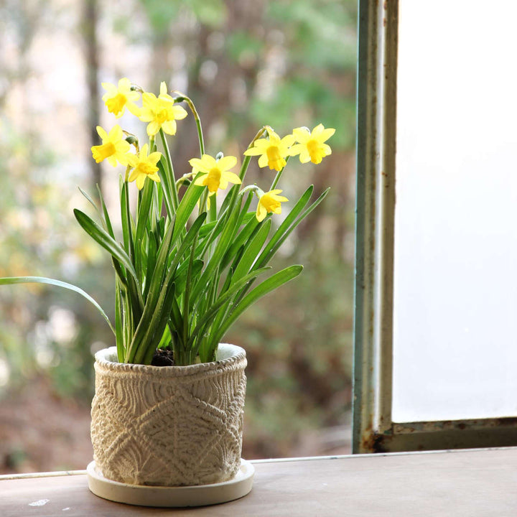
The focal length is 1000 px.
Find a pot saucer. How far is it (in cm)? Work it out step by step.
Location: (171, 492)
Endpoints: (90, 490), (250, 489)
Span in the image = sqrt((250 - 90)^2 + (490 - 489)^2) = 160 px
Real span ≈ 13.0 cm
Distance from the camera = focal length * real span / span in the image = 1000 * 13.0 / 160 = 81.2 cm
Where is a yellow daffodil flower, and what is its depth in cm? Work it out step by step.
Location: (160, 112)
Endpoints: (146, 92), (172, 134)
Span in the image = sqrt((172 - 146)^2 + (134 - 92)^2) = 49 px
Real span ≈ 3.9 cm
Distance from the camera = focal length * real span / span in the image = 1000 * 3.9 / 49 = 79.6 cm
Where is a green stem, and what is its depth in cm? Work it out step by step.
Location: (170, 170)
Endpoints: (161, 128), (177, 209)
Span in the image = sqrt((177 - 161)^2 + (209 - 128)^2) = 83 px
Real span ≈ 6.9 cm
Distance from the camera = focal length * real span / span in the image = 1000 * 6.9 / 83 = 83.1 cm
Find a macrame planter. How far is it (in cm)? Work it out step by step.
Location: (169, 420)
Endpoints: (92, 430), (243, 411)
Span in the image = sqrt((243 - 92)^2 + (430 - 411)^2) = 152 px
Real span ≈ 12.3 cm
Distance from the camera = focal length * real span / span in the image = 1000 * 12.3 / 152 = 80.9 cm
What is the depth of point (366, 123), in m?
0.99
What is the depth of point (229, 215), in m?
0.83
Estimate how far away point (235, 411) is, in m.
0.83
